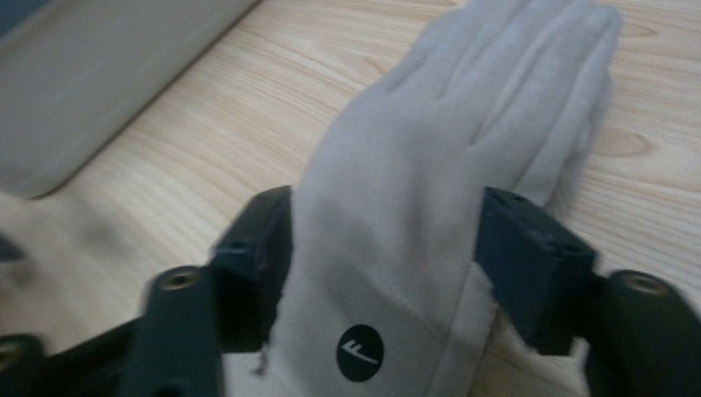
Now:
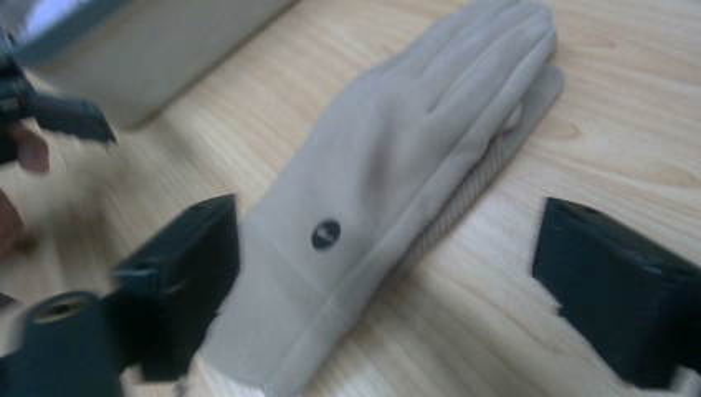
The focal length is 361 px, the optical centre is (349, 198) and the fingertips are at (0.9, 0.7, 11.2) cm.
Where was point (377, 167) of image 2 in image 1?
[413, 232]
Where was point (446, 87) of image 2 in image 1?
[489, 106]
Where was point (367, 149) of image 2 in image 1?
[395, 208]
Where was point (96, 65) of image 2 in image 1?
out of view
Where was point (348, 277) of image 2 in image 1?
out of view
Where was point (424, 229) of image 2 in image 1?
[495, 314]
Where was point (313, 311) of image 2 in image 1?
out of view
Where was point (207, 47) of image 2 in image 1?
[139, 80]
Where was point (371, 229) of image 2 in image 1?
[426, 329]
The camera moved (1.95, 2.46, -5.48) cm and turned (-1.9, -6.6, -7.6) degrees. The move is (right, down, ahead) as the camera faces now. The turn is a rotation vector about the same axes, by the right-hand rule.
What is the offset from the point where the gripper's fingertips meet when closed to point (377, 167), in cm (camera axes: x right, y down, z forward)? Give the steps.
Match in image 1: (413, 232)
Lens distortion: small
Without the rotation = (413, 232) rotated by (1.9, 6.6, 7.6) degrees = (452, 232)
Parallax in x = 452 − 377 = 75 px
Pixels from centre = 452 − 349 = 103 px
Depth = (focal length × move right − pixels from centre × move ahead) / parallax = (361 × 1.95 − 103 × (-5.48)) / 75 = (703.95 − (-564.44)) / 75 = 1268.39 / 75 = 16.9 cm
Right of the camera = (x − centre x) × depth / focal length = (377 − 349) × 16.9 / 361 = 1.3 cm
Down from the camera = (y − centre y) × depth / focal length = (167 − 198) × 16.9 / 361 = -1.5 cm
Offset = (right, down, depth) − fingertips = (1.3, -1.5, 16.9) − (0.9, 0.7, 11.2) = (0.4, -2.2, 5.7) cm
Would the fingertips close on that exact spot? no
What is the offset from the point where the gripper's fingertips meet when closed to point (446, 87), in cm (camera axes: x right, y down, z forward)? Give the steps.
Match in image 1: (489, 106)
Lens distortion: small
Without the rotation = (489, 106) rotated by (1.9, 6.6, 7.6) degrees = (553, 111)
Parallax in x = 553 − 446 = 107 px
Pixels from centre = 553 − 349 = 204 px
Depth = (focal length × move right − pixels from centre × move ahead) / parallax = (361 × 1.95 − 204 × (-5.48)) / 107 = (703.95 − (-1117.92)) / 107 = 1821.87 / 107 = 17.0 cm
Right of the camera = (x − centre x) × depth / focal length = (446 − 349) × 17.0 / 361 = 4.6 cm
Down from the camera = (y − centre y) × depth / focal length = (87 − 198) × 17.0 / 361 = -5.2 cm
Offset = (right, down, depth) − fingertips = (4.6, -5.2, 17.0) − (0.9, 0.7, 11.2) = (3.7, -5.9, 5.8) cm
Would the fingertips close on that exact spot? no
